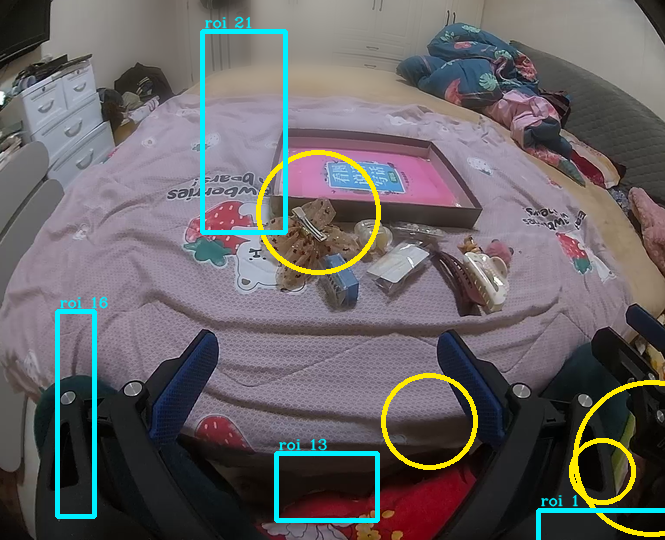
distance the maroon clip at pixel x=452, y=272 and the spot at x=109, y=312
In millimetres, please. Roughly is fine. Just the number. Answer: 387
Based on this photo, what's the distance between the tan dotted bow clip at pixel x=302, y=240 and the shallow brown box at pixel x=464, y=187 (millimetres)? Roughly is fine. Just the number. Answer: 296
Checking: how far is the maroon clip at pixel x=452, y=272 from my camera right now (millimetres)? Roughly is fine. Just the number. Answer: 286
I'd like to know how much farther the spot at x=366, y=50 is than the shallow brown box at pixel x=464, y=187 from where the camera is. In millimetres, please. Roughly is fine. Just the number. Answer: 1578
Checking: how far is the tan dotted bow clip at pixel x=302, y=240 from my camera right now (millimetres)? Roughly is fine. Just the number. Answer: 271
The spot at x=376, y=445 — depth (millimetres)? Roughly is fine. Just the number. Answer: 198
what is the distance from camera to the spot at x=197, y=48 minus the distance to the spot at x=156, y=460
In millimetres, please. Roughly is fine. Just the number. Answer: 1974
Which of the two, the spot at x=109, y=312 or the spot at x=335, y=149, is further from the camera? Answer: spot at x=335, y=149
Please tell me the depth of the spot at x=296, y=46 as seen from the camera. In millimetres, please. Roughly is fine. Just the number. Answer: 1881
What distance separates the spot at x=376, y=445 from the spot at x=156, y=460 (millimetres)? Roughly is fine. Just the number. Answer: 209
